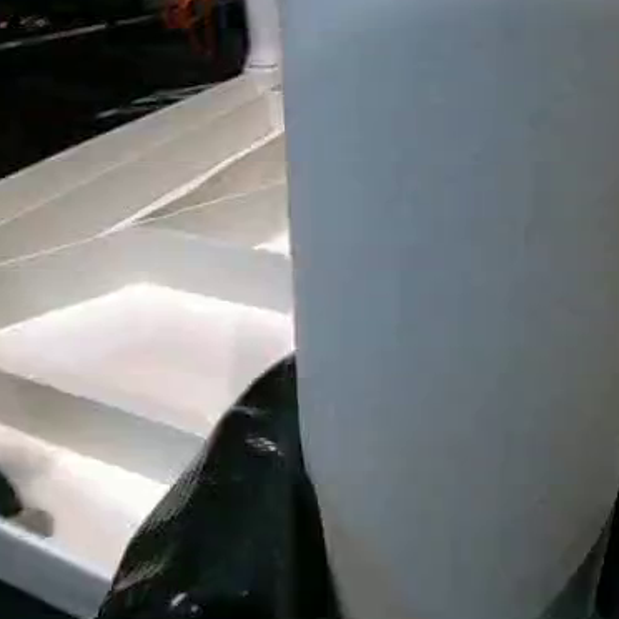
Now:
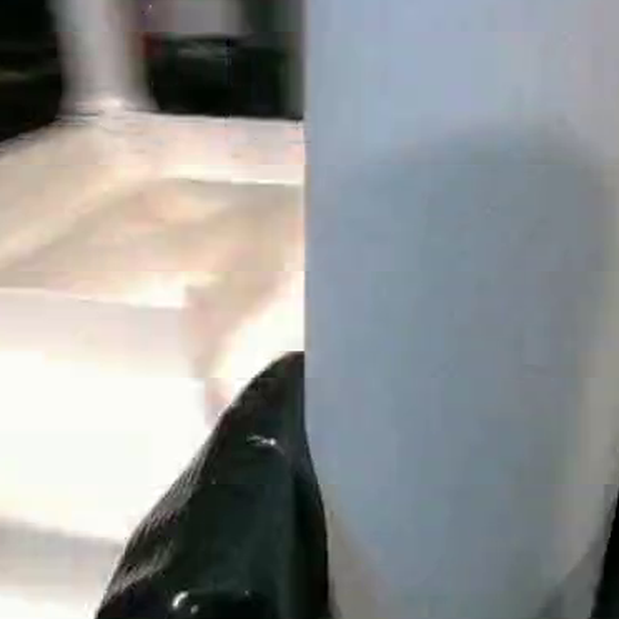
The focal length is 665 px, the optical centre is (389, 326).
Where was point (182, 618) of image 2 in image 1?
on the gripper
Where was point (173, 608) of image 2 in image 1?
on the gripper
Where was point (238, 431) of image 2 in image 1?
on the gripper
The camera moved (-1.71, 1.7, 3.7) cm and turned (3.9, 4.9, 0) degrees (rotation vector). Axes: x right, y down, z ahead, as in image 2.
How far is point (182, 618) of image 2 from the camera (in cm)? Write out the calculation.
Match in image 1: it moves with the camera, so can't triangulate
Depth ≈ 5.5 cm
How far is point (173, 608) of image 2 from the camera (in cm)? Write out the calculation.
Match in image 1: it moves with the camera, so can't triangulate
Depth ≈ 5.6 cm
